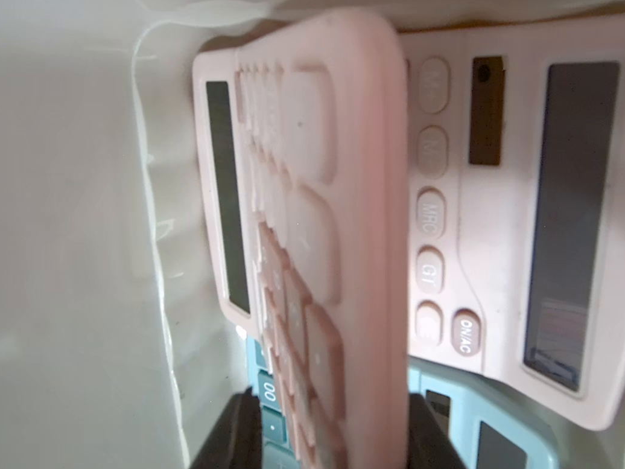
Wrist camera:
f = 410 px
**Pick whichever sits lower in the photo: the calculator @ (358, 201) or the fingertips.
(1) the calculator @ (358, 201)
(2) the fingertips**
2

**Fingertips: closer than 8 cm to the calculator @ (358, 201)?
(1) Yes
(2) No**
1

